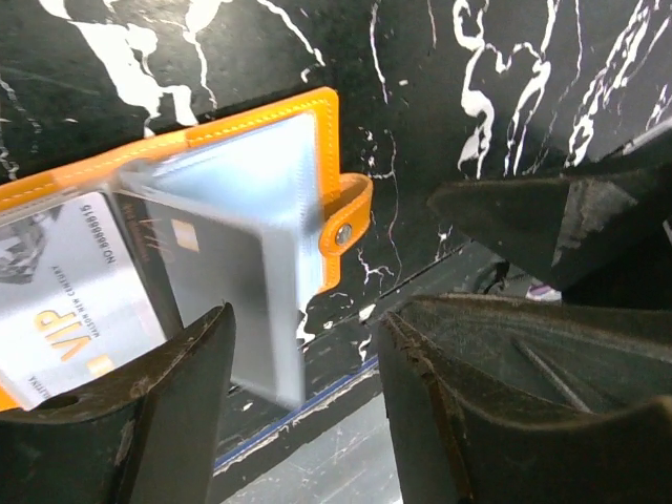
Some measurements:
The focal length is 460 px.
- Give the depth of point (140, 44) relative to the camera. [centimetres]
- About 12.6 cm.
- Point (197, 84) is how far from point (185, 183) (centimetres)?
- approx 3.2 cm
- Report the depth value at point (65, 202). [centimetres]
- 13.1 cm or so.
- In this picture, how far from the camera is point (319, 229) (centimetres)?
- Its depth is about 20.1 cm.
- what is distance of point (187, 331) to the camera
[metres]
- 0.111 m or so.
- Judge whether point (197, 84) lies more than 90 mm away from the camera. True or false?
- true
